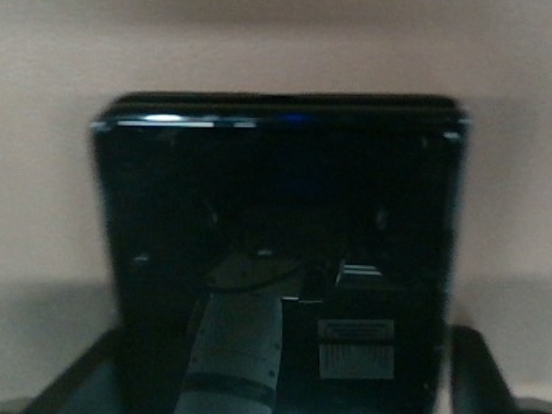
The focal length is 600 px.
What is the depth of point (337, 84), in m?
0.123
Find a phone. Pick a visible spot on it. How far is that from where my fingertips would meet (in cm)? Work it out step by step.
Where the fingertips would meet: at (299, 349), depth ≈ 16.4 cm
Phone: at (281, 225), depth ≈ 12.0 cm
Ahead = object depth - fingertip depth = 12.0 - 16.4 = -4.4 cm
Right of the fingertips ≈ -0.1 cm
Down from the fingertips ≈ -4.1 cm
Total distance = sqrt(ahead^2 + right^2 + down^2) = sqrt((-4.4)^2 + (-0.1)^2 + (-4.1)^2) = 6.0 cm
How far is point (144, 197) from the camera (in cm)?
11.8
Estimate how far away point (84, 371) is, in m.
0.128
